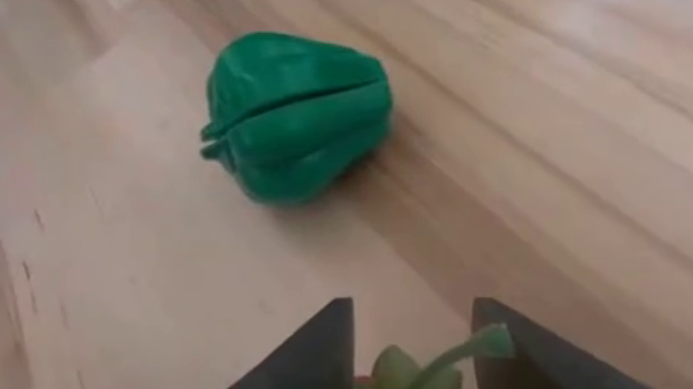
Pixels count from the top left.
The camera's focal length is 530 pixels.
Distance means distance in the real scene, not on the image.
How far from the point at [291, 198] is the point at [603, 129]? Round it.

approx. 0.09 meters

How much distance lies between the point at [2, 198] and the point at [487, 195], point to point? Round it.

approx. 0.20 meters

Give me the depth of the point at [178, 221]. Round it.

approx. 0.19 meters

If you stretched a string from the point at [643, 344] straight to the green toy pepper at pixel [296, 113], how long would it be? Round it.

approx. 0.10 meters

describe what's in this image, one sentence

A green toy pepper lies on a wooden surface, while two dark gripper fingers at the bottom edge have a green-stemmed item with a bit of red between them.

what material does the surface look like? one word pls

Wood

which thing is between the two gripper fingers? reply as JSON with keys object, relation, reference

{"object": "item with a curved green stem", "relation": "between", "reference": "gripper fingers"}

